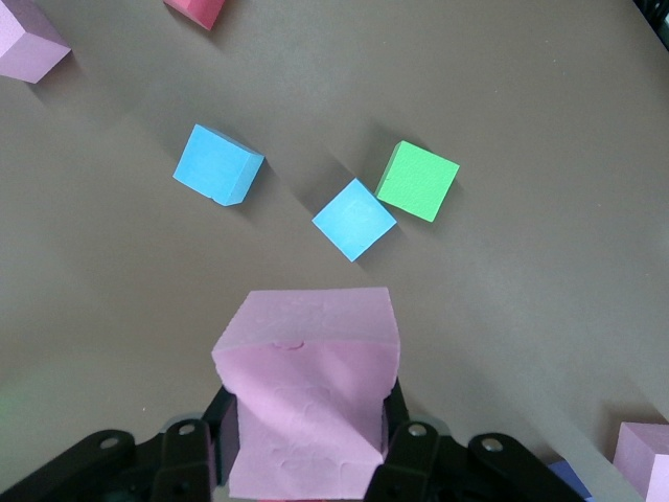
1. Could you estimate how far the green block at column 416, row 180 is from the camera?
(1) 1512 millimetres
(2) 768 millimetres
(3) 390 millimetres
3
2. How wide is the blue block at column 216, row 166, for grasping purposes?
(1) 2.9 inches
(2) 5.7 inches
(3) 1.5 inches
1
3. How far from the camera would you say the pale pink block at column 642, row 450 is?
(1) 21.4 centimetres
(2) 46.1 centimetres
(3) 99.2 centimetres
2
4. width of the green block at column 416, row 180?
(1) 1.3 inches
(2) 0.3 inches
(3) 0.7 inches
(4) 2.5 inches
4
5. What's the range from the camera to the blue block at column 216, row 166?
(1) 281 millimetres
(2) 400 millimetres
2
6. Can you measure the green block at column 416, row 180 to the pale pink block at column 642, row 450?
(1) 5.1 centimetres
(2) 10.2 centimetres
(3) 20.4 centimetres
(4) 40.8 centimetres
4
